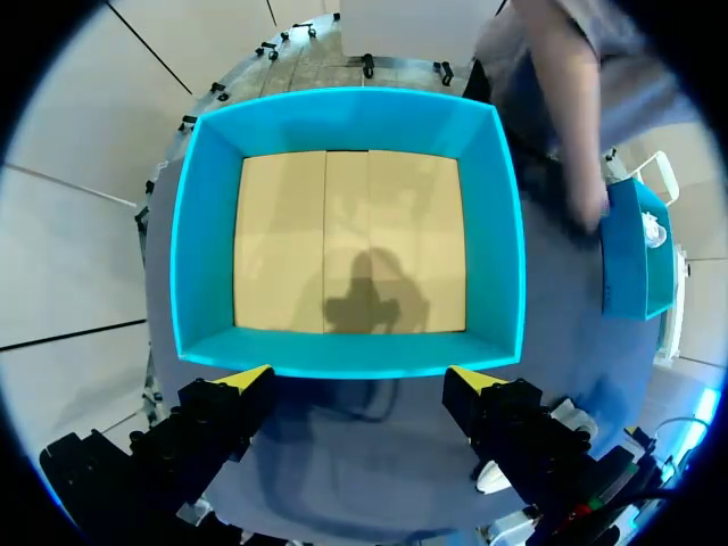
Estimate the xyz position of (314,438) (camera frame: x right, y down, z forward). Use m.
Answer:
(-0.081, 0.274, 0.342)

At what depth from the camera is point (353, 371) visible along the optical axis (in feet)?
0.674

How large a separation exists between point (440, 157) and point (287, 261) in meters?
0.289

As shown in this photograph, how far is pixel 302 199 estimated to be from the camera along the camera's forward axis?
33.6 centimetres

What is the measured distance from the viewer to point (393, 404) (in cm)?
34.3

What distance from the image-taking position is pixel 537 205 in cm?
34.6

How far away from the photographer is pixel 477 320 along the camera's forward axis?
304 millimetres

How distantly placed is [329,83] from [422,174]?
51.93 inches

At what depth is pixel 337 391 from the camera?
34.2 cm

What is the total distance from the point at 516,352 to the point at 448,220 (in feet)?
0.703

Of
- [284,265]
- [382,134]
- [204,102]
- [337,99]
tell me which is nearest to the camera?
[337,99]

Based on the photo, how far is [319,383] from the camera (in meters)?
0.342

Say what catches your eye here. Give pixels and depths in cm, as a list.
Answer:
- box (342, 118): 25.6 cm

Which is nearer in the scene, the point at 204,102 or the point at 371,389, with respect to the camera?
the point at 371,389

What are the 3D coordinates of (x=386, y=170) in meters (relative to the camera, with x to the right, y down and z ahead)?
(0.037, -0.164, 0.337)

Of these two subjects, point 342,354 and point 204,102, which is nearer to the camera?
point 342,354

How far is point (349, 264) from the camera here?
0.338 m

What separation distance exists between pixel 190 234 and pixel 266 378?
0.230 meters
